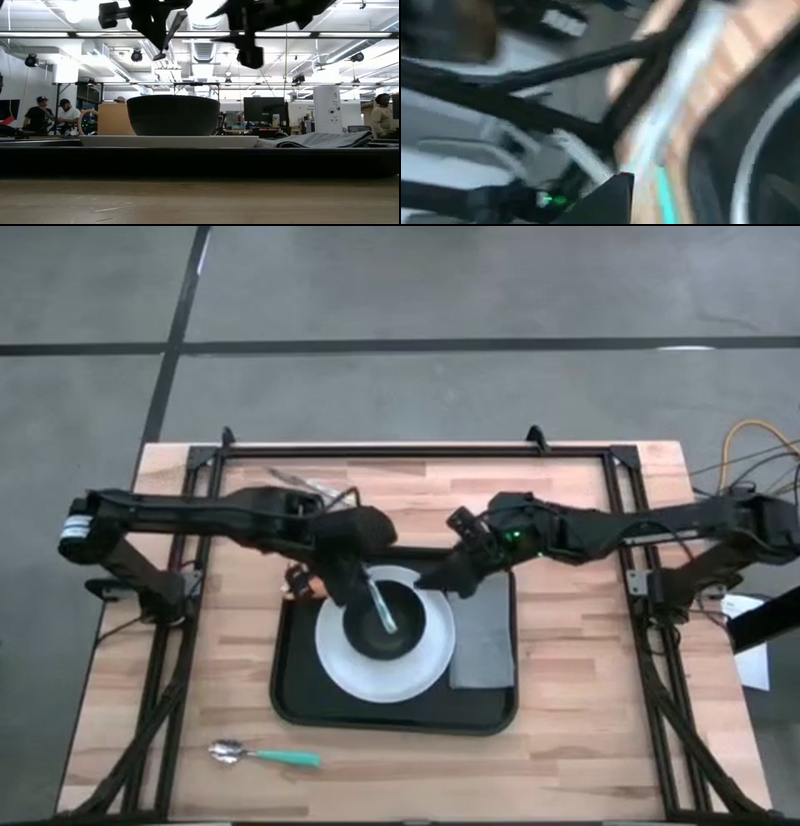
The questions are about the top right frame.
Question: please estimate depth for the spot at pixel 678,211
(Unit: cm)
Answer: Around 46.4 centimetres.

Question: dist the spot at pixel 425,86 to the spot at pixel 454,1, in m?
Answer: roughly 0.461 metres

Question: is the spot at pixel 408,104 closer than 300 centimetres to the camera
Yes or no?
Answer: no

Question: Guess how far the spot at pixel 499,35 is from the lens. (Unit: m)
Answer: Maybe 0.176 metres.

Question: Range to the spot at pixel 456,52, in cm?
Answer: Its depth is about 16.4 centimetres.

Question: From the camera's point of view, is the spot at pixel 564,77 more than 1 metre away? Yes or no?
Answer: no

